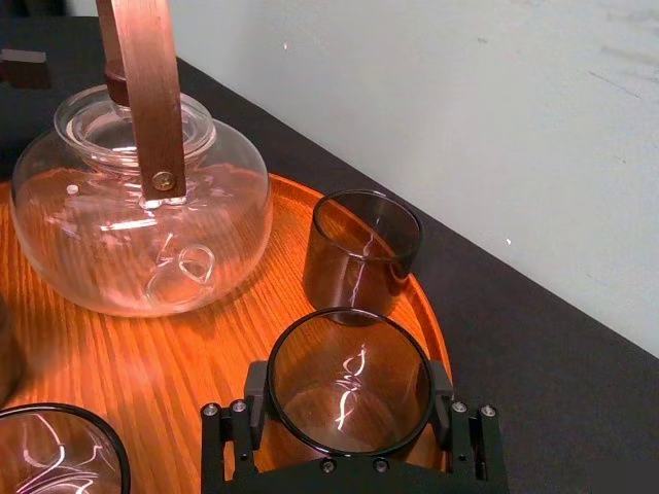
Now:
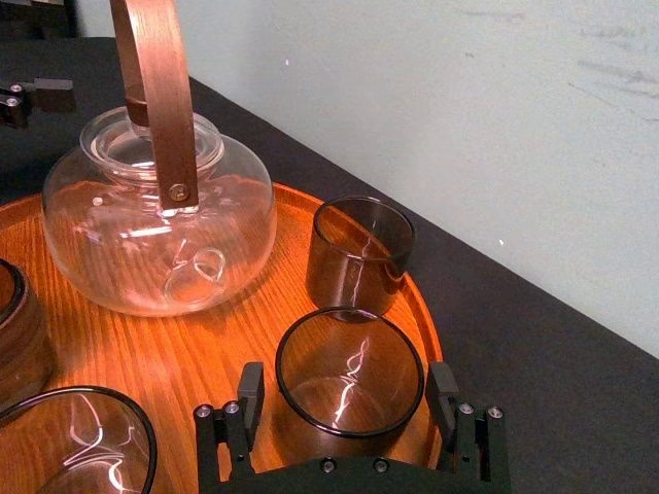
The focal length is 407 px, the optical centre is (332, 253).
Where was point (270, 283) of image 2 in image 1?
[264, 282]
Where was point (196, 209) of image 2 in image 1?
[183, 200]
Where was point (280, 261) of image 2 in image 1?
[275, 259]
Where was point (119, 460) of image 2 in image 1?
[89, 481]
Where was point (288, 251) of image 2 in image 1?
[285, 248]
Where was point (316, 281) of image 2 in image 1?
[314, 280]
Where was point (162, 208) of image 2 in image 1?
[144, 198]
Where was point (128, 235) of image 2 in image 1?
[108, 228]
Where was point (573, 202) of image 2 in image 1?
[588, 200]
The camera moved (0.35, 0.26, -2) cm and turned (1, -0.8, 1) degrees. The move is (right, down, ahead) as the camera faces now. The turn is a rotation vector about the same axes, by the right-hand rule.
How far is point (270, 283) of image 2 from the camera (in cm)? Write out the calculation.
Match in image 1: (264, 282)
Lens distortion: small
Without the rotation = (264, 282) rotated by (-1, 0.8, -1) degrees = (270, 290)
Disparity in y = 290 - 283 = 7 px, too small to triangulate
Estimated depth: about 28.9 cm
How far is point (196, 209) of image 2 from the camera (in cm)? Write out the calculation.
Match in image 1: (183, 200)
Lens distortion: small
Without the rotation = (183, 200) rotated by (-1, 0.8, -1) degrees = (189, 210)
Disparity in x = 189 - 196 = -7 px, too small to triangulate
Estimated depth: about 21.8 cm
